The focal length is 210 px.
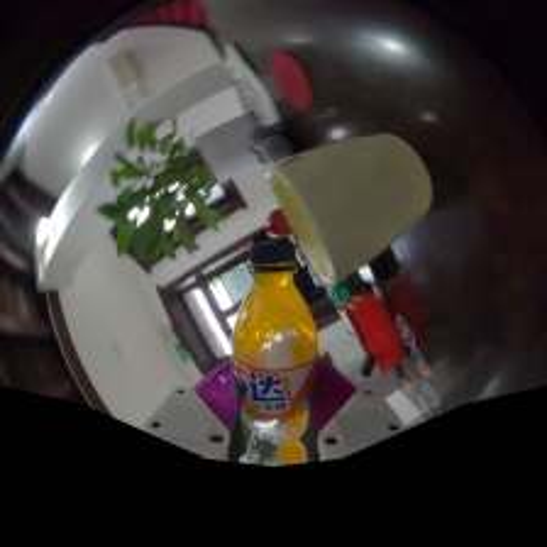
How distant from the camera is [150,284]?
133.55 inches

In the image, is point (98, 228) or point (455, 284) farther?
point (98, 228)

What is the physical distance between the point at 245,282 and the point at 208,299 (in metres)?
0.751

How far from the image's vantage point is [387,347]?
30.4 centimetres

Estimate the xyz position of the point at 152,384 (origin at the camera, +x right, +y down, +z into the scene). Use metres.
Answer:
(-1.820, 1.671, 2.449)

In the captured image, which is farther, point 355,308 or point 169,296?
point 169,296

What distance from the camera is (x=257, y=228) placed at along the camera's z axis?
10.925 feet

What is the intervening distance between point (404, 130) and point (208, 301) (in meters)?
3.900

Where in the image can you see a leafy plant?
(162, 191)

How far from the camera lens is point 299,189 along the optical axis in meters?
0.100

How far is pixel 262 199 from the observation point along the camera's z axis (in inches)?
129.19

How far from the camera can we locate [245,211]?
3.346 m

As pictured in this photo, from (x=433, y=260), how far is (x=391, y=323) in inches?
7.85

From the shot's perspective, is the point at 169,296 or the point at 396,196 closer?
the point at 396,196

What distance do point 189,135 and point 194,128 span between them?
5.8 centimetres

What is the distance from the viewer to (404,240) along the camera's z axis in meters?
0.180

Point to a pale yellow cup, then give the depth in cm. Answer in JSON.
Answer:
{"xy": [355, 189], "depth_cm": 10.0}

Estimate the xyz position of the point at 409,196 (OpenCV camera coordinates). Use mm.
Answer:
(82, -46, 105)

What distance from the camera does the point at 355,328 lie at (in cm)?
38.5

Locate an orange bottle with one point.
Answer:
(277,343)
